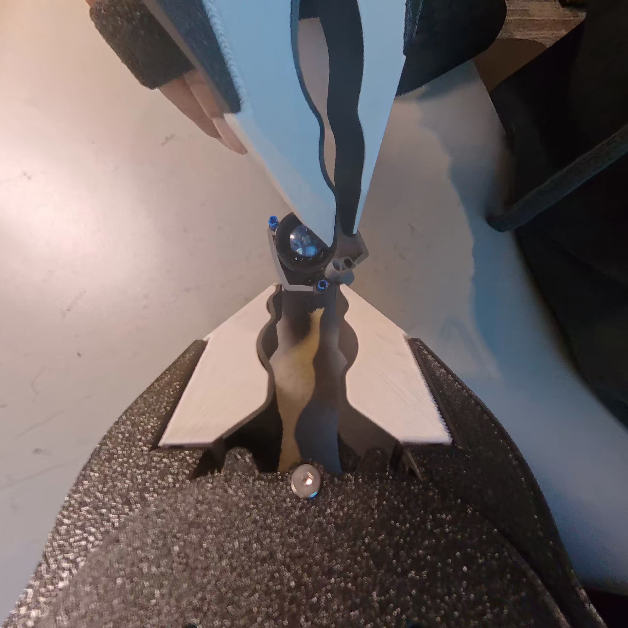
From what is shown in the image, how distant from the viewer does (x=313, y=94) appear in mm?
117

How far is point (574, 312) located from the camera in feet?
0.499

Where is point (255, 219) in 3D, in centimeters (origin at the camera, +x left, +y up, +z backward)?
(3.7, 6.0, -16.8)

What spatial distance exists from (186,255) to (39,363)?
8.9 cm

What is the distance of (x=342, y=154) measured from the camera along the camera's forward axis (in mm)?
105

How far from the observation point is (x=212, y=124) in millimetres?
111

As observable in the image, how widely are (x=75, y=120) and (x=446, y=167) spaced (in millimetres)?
255

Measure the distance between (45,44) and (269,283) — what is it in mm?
233

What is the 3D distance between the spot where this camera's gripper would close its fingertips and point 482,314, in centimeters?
10.9

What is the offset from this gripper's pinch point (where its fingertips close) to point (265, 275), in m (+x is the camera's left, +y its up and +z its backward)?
(0.029, 0.009, -0.006)

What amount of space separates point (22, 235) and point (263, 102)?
0.551 ft

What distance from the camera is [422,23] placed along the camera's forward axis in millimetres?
202

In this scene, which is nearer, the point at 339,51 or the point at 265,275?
the point at 339,51

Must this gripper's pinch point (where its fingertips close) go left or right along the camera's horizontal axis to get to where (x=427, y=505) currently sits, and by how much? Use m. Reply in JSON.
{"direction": "right", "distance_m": 0.021}

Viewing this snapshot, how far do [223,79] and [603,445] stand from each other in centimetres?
25.1

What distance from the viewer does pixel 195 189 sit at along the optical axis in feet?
0.551

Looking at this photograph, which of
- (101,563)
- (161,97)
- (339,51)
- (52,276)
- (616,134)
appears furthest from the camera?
(161,97)

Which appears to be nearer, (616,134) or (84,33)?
(616,134)

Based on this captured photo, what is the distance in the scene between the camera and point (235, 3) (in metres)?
0.060

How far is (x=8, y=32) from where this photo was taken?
18.2cm

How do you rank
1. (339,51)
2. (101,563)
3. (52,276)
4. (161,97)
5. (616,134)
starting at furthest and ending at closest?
(161,97) > (52,276) > (616,134) > (339,51) > (101,563)

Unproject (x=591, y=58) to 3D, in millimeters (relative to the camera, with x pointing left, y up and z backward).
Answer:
(-152, 140, -145)

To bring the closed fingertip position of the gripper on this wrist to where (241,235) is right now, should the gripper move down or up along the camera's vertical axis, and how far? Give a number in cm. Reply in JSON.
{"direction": "up", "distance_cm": 3.4}

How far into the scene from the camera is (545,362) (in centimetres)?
16.4

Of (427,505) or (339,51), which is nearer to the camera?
(427,505)

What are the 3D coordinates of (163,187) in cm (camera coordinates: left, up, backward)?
(9.5, 8.0, -16.6)
